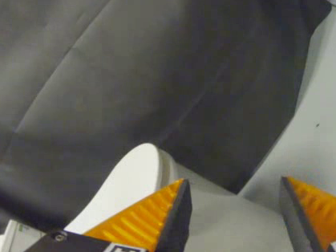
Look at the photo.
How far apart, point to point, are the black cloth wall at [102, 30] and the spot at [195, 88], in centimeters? Looks like 27.1 centimeters.
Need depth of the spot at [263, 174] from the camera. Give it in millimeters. The depth is 590 millimeters.
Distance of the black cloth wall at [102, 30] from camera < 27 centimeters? Nope.
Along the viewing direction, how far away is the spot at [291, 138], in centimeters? Roughly 56.9 centimeters from the viewpoint.
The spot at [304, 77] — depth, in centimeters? Its depth is about 63.4 centimeters.
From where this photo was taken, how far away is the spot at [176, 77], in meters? 0.592 meters or so.
